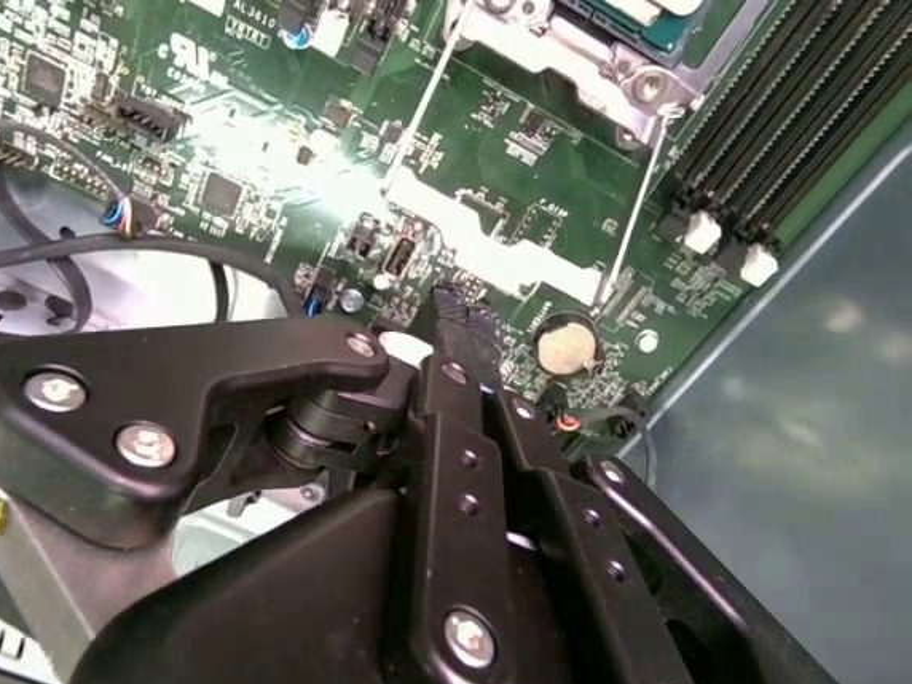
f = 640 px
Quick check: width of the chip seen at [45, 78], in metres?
0.012 metres
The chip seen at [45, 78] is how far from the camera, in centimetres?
Its depth is about 18.4 centimetres.
